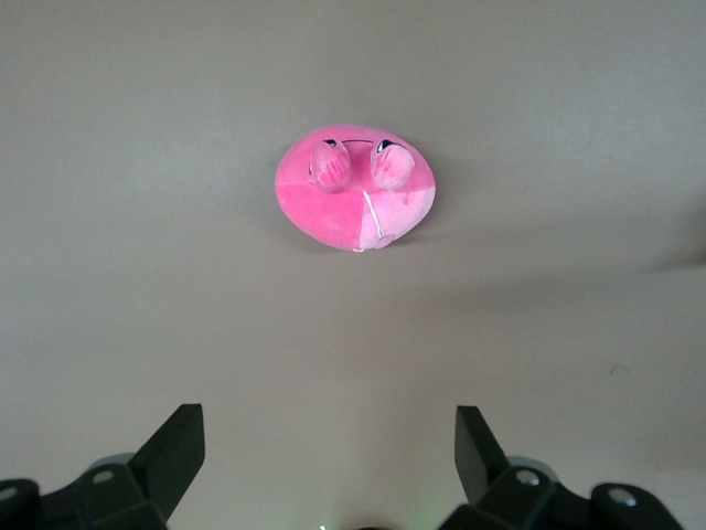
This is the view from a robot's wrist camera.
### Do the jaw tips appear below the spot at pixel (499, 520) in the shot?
No.

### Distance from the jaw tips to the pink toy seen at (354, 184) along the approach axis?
Roughly 29.6cm.

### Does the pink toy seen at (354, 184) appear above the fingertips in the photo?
Yes.

